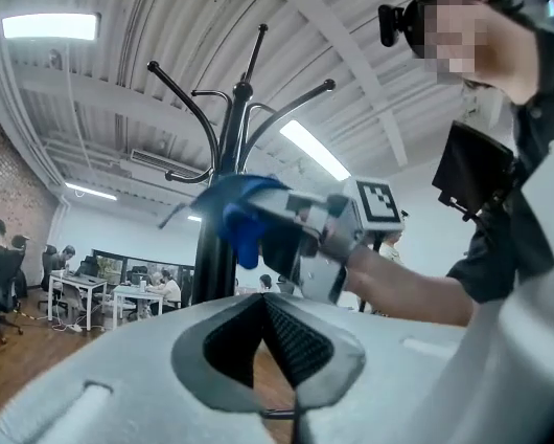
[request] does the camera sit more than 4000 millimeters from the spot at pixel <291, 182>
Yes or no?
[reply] No.
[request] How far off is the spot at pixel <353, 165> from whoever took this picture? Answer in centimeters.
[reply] 269.6 centimeters, roughly.
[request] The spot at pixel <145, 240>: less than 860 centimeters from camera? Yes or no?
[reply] Yes.
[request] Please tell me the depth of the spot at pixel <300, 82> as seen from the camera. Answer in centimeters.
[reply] Roughly 133.1 centimeters from the viewpoint.
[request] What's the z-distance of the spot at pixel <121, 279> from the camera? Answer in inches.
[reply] The spot at pixel <121, 279> sits about 120.0 inches away.
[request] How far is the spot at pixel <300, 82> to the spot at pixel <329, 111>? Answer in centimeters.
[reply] Straight line: 54.4 centimeters.
